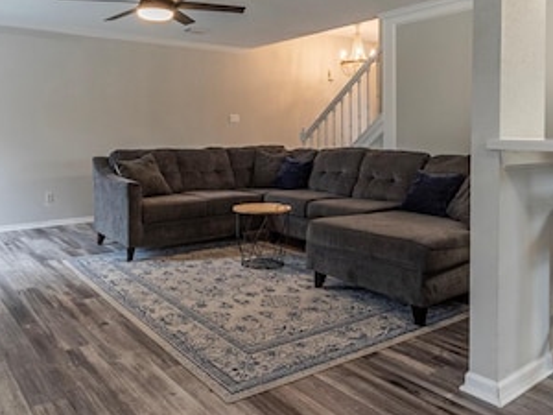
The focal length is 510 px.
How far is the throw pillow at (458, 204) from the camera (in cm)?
342.2
